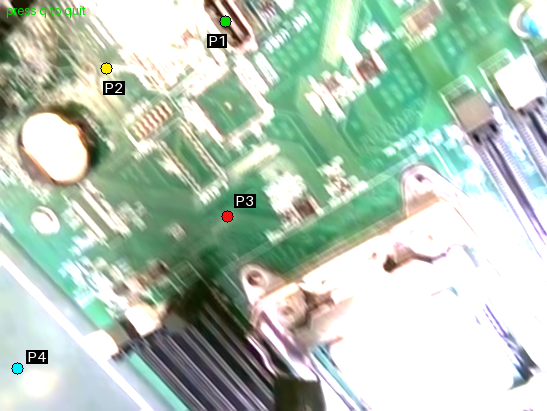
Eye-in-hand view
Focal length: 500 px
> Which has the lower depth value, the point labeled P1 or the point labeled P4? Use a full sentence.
Between the point labeled P1 and the point labeled P4, the one more in the foreground is the point labeled P1.
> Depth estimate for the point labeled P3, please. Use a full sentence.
The point labeled P3 sits 150 mm from the camera.
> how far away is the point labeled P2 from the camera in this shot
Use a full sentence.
The image puts the point labeled P2 at a depth of 138 mm.
